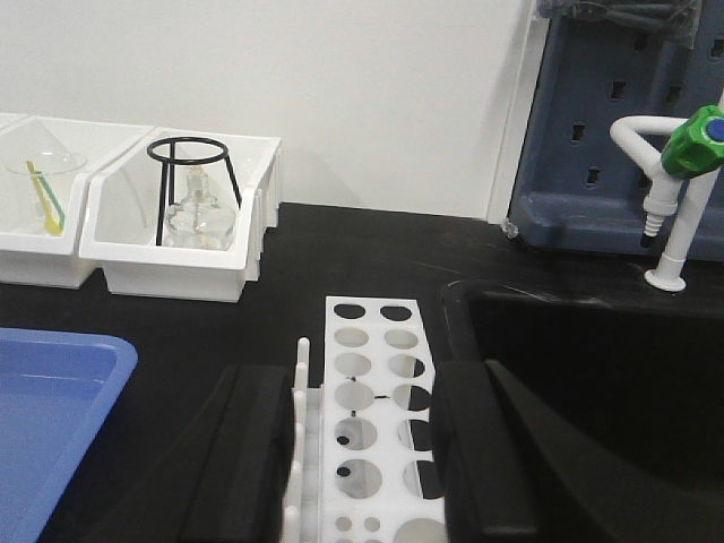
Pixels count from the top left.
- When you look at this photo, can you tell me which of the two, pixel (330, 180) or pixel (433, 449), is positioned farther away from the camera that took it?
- pixel (330, 180)
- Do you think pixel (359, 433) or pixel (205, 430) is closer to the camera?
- pixel (205, 430)
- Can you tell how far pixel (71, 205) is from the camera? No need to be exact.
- 53 cm
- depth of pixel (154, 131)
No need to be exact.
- 69 cm
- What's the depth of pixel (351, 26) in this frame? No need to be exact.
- 69 cm
